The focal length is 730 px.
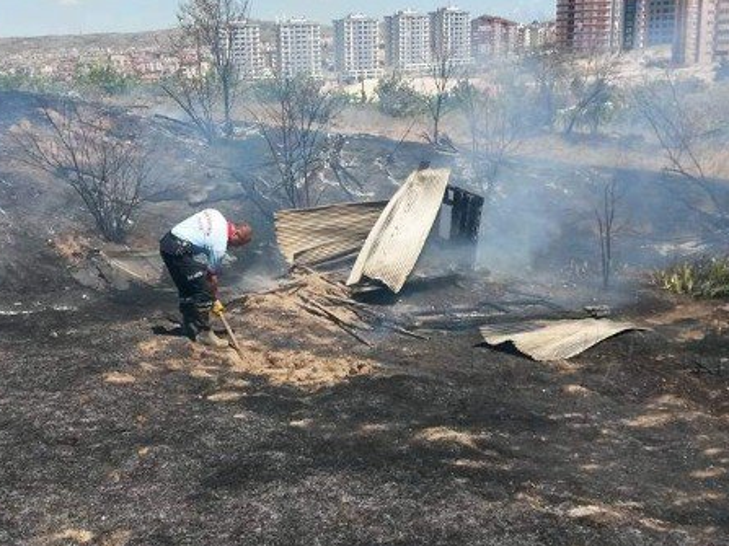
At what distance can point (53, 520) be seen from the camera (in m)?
4.06

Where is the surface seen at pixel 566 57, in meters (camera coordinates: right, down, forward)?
(7.65, -8.18, 28.38)

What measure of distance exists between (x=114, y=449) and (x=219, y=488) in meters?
0.97

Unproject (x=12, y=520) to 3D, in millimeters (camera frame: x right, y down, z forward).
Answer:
(-2022, 1425, 4050)

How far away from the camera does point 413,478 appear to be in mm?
4636

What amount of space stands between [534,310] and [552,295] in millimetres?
988

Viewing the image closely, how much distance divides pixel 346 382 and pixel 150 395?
1.69m

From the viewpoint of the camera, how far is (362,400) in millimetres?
6032

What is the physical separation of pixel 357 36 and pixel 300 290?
65.6 metres

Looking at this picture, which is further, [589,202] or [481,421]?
[589,202]

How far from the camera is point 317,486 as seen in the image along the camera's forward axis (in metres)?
4.51

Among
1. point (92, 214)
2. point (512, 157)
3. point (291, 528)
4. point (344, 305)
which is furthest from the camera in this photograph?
point (512, 157)

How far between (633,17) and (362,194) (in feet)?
129

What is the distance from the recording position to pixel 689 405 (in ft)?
20.7

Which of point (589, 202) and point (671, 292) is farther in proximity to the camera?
point (589, 202)

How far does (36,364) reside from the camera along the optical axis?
259 inches

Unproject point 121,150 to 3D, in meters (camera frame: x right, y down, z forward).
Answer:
(-4.93, -2.48, 14.50)

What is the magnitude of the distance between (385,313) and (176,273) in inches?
107

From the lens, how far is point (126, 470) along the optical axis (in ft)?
15.3

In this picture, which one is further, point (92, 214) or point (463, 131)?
point (463, 131)

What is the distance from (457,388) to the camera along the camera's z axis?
642 centimetres

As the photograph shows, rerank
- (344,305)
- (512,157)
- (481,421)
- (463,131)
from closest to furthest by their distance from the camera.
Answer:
1. (481,421)
2. (344,305)
3. (512,157)
4. (463,131)

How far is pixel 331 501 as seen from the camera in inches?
171
